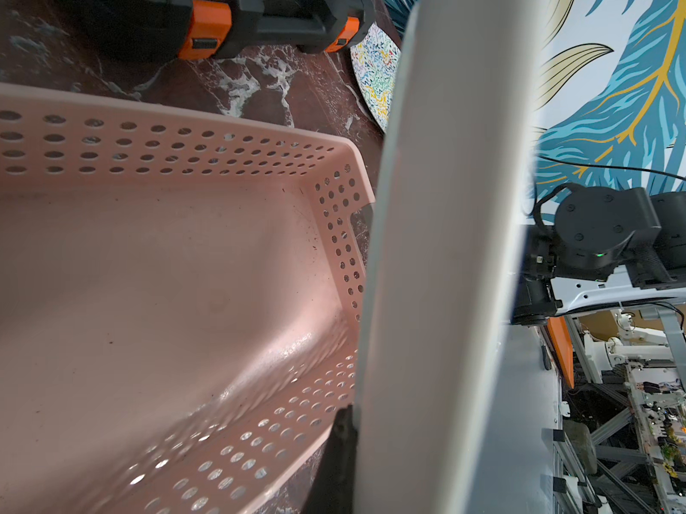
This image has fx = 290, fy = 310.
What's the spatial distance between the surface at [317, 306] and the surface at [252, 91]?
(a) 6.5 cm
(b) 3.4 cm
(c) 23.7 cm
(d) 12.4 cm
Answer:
(c)
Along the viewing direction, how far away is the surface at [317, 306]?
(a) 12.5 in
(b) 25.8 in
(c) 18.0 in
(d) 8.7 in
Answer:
(a)
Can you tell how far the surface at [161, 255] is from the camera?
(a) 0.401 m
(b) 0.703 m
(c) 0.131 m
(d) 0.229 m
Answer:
(d)
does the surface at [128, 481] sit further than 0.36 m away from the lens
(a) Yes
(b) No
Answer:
(b)
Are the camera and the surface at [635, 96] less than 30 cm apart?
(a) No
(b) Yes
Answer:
(a)
